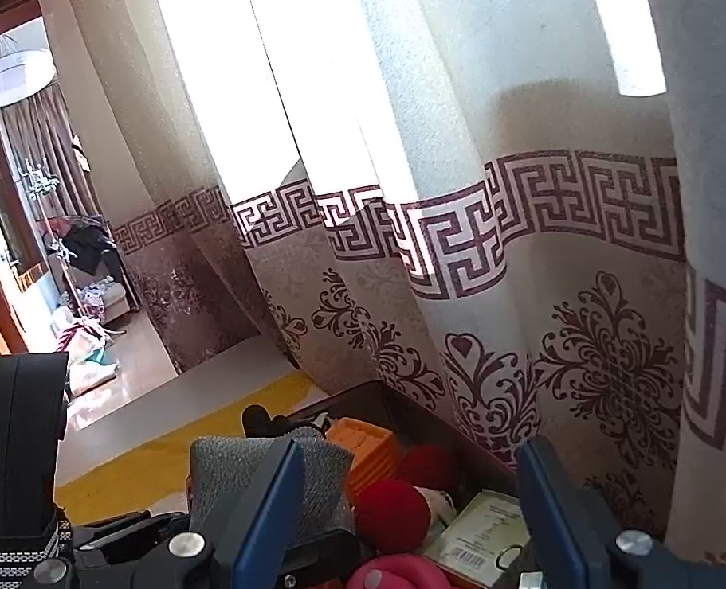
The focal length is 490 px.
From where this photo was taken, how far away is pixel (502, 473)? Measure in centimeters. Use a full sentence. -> Pixel (502, 473) lies at roughly 24.0 centimeters from the camera.
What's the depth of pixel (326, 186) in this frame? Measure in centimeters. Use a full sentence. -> Relative to the camera, pixel (326, 186) sits at a depth of 31.9 centimeters.
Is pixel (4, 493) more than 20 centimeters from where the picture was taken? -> No.
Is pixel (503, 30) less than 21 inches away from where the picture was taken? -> Yes.
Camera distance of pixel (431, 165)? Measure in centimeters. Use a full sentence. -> Pixel (431, 165) is at a depth of 20.6 centimeters.
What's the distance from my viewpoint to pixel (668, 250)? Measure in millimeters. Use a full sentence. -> The distance from the camera to pixel (668, 250) is 195 millimeters.
